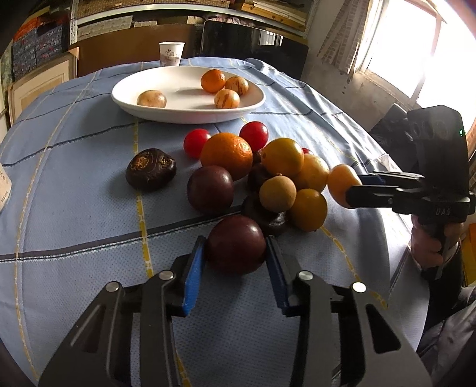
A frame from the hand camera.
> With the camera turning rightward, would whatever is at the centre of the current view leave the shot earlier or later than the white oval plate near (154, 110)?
later
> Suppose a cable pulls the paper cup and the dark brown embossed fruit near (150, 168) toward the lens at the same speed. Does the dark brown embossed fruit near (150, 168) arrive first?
yes
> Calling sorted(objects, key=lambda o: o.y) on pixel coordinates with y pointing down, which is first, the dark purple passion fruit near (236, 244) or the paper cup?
the paper cup
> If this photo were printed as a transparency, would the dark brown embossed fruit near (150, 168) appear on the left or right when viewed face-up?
left
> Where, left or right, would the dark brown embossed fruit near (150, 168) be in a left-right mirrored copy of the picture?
right
